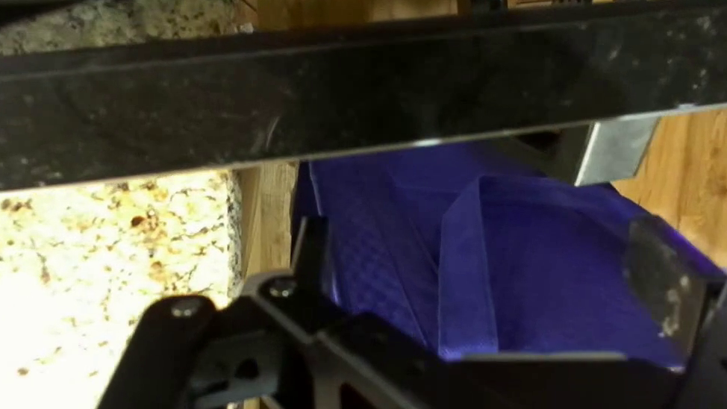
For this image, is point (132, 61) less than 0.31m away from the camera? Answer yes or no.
Yes.
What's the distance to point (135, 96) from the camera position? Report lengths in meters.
About 0.135m.
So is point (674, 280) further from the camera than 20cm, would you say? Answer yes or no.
No.
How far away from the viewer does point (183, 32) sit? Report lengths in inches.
About 15.8in.
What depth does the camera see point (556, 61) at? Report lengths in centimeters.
About 14.5cm.
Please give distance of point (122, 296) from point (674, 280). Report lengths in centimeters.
About 42.0cm.
